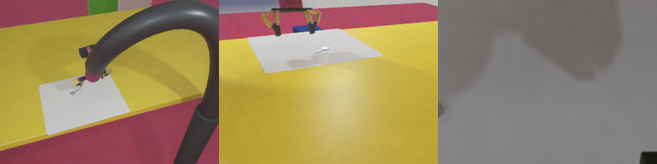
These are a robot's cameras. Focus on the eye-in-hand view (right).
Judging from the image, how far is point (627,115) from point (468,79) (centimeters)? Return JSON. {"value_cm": 8.2}
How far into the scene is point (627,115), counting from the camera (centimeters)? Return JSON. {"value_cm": 16.5}
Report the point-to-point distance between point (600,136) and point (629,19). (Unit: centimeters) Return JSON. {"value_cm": 6.2}
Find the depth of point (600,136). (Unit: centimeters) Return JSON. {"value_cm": 16.3}
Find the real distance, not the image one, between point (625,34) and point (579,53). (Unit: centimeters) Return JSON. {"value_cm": 2.6}
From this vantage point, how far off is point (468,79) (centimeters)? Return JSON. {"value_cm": 16.4}
